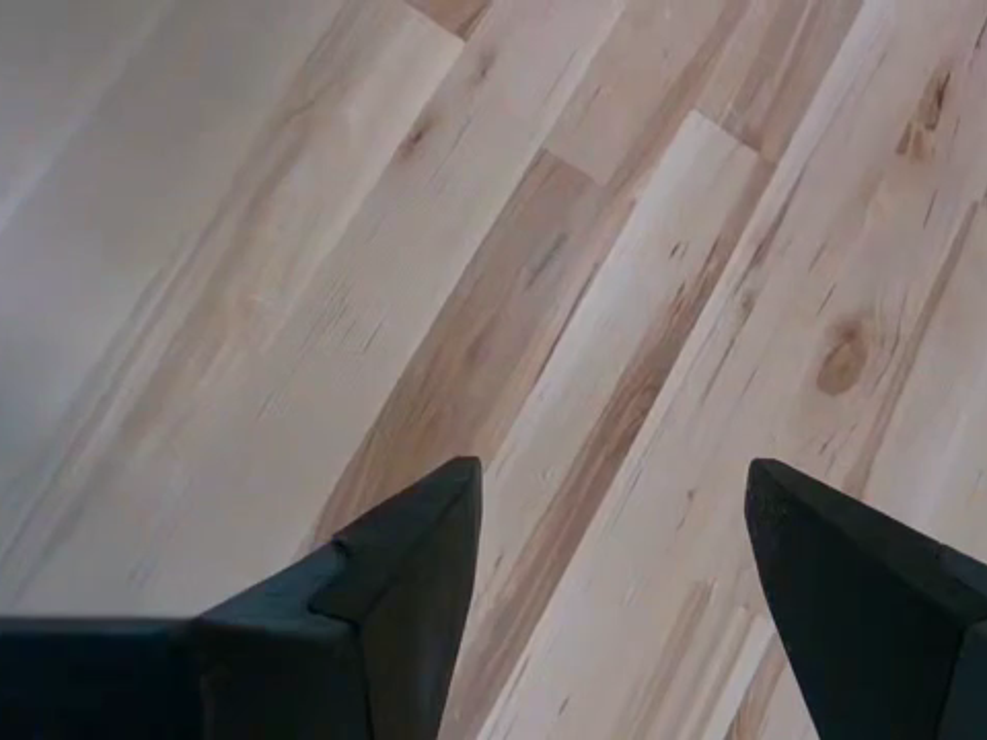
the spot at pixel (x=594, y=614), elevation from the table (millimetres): 0
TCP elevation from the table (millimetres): 139
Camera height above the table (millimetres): 244
